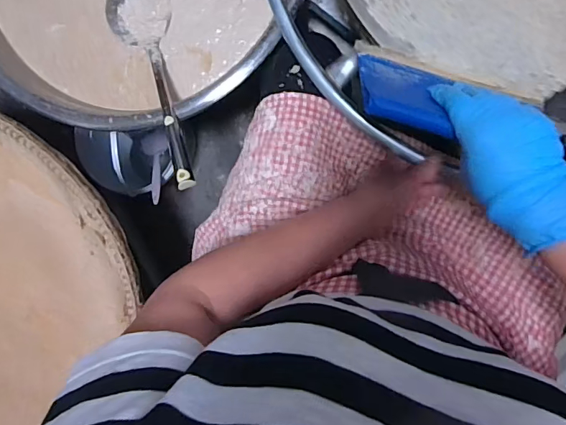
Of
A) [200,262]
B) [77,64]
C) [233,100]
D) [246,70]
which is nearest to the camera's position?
[200,262]

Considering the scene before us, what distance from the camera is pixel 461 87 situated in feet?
1.353

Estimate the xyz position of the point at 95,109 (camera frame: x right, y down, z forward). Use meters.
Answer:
(-0.296, -0.161, 0.680)

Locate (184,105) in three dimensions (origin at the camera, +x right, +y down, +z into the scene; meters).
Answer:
(-0.150, -0.163, 0.666)

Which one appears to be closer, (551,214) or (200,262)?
(551,214)

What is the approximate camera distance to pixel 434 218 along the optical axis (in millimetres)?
614

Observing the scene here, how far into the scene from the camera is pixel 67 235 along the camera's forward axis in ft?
2.243

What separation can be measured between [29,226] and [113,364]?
1.664ft

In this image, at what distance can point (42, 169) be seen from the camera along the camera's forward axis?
2.144 feet

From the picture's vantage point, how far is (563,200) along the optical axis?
33.7 centimetres

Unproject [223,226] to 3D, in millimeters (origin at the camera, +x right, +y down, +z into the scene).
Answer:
(-76, 18, 551)

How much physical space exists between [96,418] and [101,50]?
65.4cm

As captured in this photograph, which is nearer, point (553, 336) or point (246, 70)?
point (553, 336)

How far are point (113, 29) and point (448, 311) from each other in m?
0.659

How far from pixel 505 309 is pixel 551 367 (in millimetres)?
85

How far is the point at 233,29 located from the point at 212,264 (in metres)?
0.469

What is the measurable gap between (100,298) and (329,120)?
443 millimetres

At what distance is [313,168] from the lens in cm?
56.2

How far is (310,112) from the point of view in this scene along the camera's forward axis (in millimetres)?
569

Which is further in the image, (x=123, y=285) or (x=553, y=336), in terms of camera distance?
(x=123, y=285)

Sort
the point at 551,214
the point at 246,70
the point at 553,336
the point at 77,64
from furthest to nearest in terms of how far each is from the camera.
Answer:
the point at 77,64, the point at 246,70, the point at 553,336, the point at 551,214

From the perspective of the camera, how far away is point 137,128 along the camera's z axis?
0.660 metres

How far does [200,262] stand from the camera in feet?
1.290
